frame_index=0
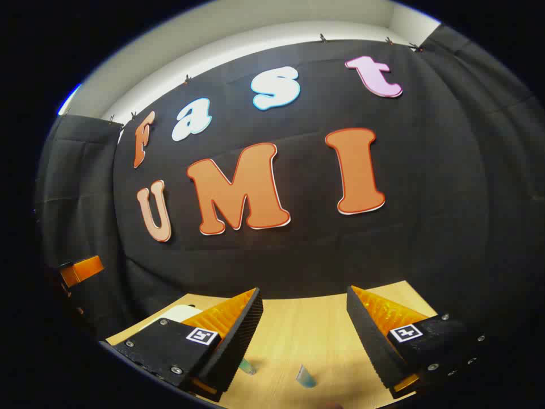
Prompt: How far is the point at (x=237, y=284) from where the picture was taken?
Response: 706 mm

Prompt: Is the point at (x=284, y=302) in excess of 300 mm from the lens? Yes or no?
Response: yes

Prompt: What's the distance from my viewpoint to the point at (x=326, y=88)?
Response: 510 mm

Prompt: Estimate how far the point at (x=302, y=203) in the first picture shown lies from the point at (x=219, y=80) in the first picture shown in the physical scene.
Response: 725 mm

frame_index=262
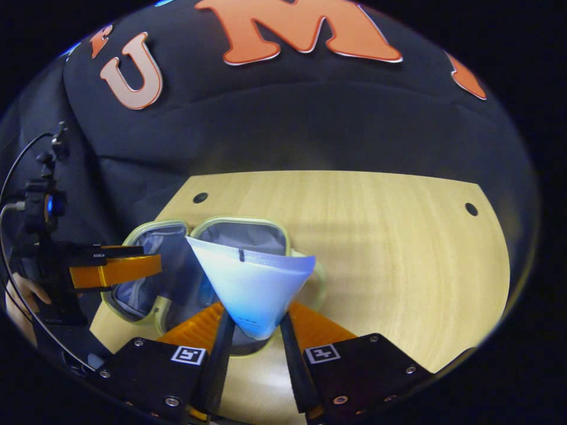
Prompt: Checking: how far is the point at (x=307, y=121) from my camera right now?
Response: 413 mm

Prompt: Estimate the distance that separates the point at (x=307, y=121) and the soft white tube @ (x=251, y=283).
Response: 446 mm

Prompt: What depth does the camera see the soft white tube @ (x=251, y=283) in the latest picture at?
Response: 81 mm

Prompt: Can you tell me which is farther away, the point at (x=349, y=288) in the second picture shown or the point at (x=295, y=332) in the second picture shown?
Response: the point at (x=349, y=288) in the second picture shown

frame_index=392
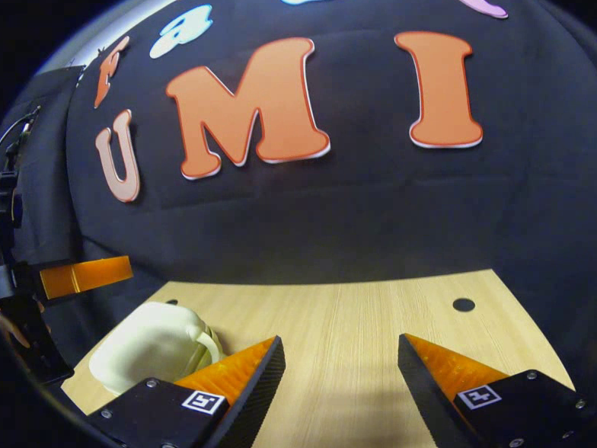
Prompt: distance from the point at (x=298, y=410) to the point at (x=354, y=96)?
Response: 641 mm

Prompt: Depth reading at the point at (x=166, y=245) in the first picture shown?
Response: 760 mm

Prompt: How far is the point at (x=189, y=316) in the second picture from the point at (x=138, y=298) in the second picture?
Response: 148 mm

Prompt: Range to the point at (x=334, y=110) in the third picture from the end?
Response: 515 mm

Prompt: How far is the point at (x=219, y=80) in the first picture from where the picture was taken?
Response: 618 mm

